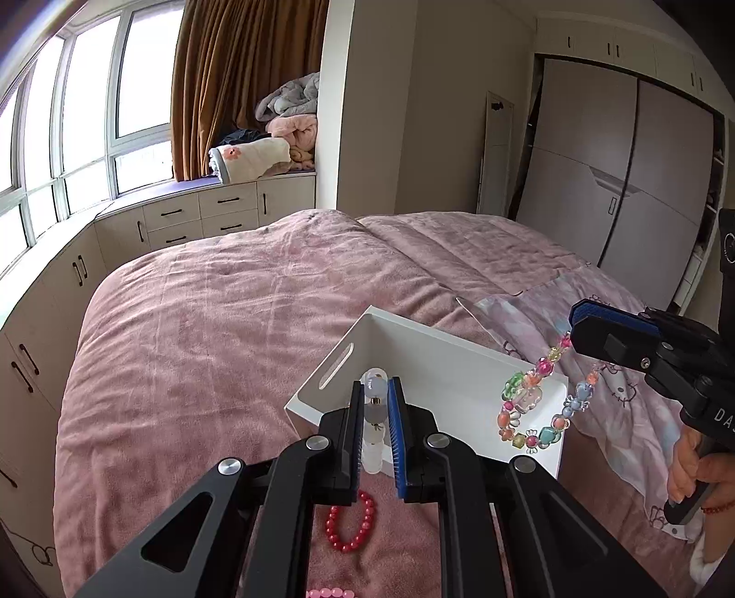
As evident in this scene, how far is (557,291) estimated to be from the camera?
72.6 cm

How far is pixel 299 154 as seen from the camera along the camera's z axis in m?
1.52

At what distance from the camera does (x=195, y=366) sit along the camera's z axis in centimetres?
38.9

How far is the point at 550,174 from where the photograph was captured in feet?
5.96

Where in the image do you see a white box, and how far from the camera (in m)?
(437, 368), 0.383 m

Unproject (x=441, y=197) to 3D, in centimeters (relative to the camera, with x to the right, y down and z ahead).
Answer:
(51.4, -87.2, 187.2)

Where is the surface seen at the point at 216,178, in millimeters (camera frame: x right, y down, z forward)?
(-988, -893, 1455)

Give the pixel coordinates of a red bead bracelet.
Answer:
[354, 520]

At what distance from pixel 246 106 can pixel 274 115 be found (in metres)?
0.24

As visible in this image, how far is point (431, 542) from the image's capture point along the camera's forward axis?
0.24 m

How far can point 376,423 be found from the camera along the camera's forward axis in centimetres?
11.1

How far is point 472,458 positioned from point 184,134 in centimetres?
219.7

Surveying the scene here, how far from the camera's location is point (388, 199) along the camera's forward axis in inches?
62.01

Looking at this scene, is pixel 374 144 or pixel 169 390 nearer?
pixel 169 390

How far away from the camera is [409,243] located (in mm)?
813

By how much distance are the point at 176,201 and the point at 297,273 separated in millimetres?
1261

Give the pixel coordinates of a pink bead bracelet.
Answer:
(329, 592)

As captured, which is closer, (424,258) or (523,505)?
(523,505)

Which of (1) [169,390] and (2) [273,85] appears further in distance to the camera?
(2) [273,85]

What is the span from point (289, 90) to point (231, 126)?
1.526ft
